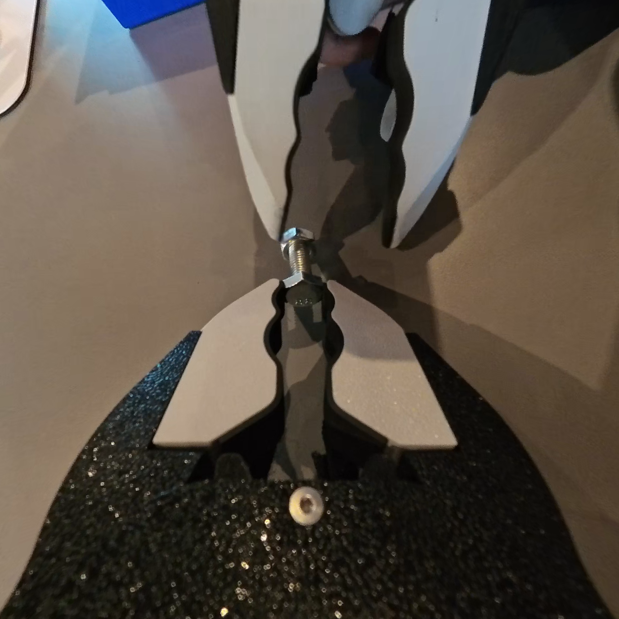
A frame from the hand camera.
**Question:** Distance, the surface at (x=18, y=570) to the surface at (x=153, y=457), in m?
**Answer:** About 0.173 m, straight-line.

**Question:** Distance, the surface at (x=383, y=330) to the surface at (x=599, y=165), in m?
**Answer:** About 0.140 m, straight-line.

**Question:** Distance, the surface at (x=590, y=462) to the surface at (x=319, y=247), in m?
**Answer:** About 0.141 m, straight-line.

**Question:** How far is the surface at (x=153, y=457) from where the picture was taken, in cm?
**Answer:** It's 6.0 cm away.

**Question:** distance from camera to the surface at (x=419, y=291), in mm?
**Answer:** 141 mm or so.

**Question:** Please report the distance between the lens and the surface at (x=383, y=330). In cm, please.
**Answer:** Roughly 9.7 cm from the viewpoint.

